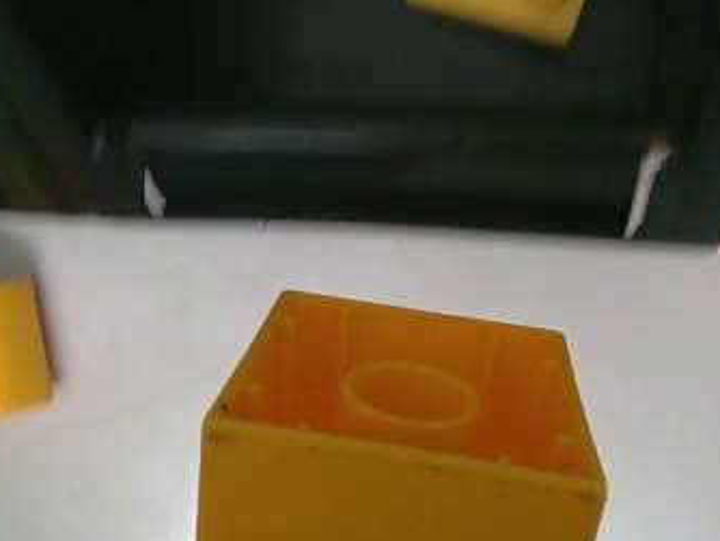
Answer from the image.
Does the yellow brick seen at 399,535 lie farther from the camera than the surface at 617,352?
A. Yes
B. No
B

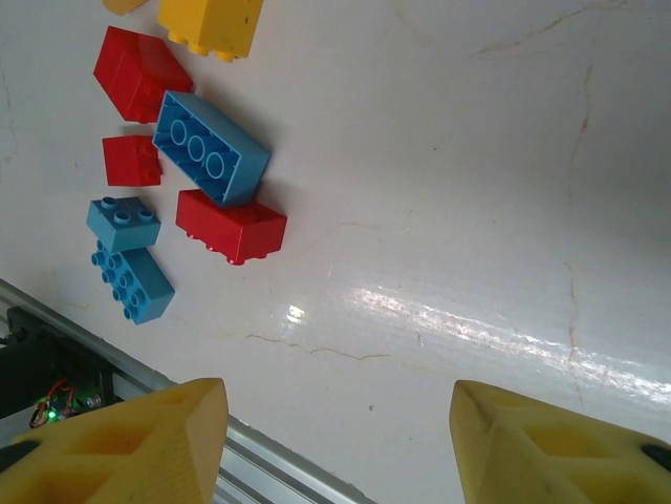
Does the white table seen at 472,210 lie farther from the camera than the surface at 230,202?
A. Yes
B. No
B

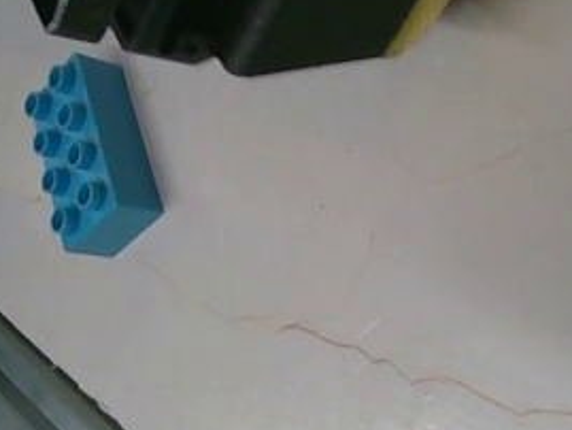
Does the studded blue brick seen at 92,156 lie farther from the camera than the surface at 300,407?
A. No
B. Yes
B

